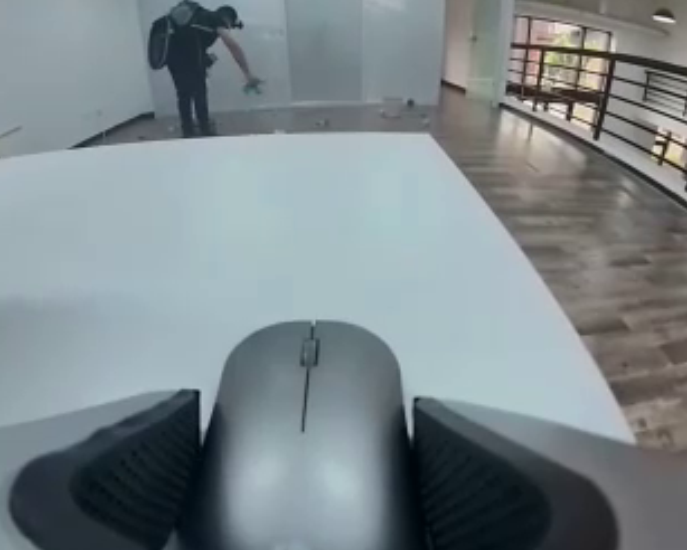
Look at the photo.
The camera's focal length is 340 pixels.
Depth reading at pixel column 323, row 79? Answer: ~404.4 centimetres
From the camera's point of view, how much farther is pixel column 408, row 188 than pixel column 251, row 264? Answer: ~8.6 centimetres
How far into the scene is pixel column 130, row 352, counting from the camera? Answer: ~13.8 centimetres
